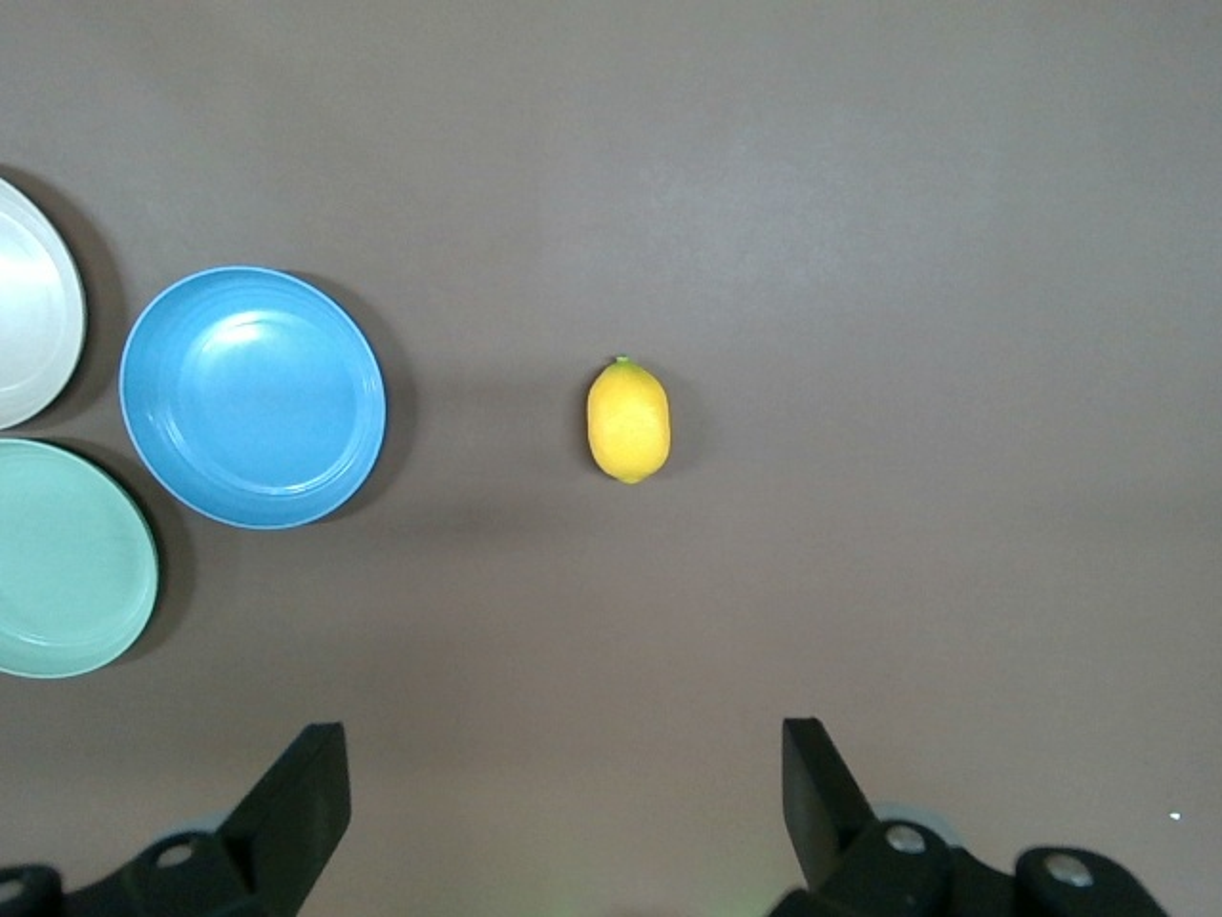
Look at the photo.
The blue plate located at column 252, row 396 has a depth from the camera of 0.57m.
Taking depth into account, the blue plate located at column 252, row 396 and the lemon located at column 625, row 405 are 0.29m apart.
The real-world width of the blue plate located at column 252, row 396 is close to 0.20m.
The lemon is roughly 0.06m across.
The true length of the lemon, not its pixel size, is 0.09m.
